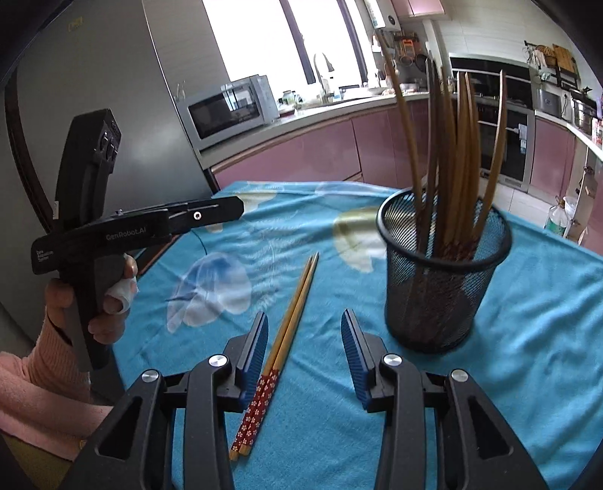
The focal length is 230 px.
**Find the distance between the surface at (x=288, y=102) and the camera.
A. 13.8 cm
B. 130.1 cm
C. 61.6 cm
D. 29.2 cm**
B. 130.1 cm

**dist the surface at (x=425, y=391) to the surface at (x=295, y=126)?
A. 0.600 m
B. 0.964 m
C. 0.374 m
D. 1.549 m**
B. 0.964 m

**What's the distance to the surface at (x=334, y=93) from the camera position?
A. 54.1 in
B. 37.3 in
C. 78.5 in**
A. 54.1 in

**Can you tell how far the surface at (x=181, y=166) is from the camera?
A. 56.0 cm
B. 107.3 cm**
A. 56.0 cm

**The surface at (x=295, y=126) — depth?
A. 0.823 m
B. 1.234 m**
A. 0.823 m

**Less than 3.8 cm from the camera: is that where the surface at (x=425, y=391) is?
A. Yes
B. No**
B. No

